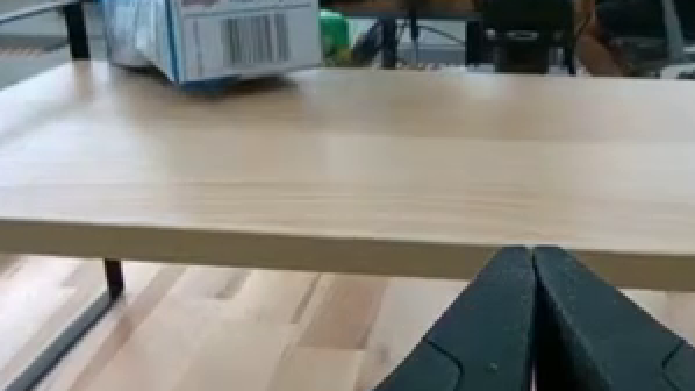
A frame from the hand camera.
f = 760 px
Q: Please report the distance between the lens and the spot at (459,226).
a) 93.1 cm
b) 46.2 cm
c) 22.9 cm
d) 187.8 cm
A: c
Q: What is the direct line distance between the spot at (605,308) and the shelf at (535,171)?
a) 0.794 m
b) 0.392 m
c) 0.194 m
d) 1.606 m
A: c
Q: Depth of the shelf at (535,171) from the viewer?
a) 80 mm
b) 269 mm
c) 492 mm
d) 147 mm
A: b
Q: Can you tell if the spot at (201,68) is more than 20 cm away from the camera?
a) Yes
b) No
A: a
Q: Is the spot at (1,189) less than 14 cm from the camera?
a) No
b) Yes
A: a
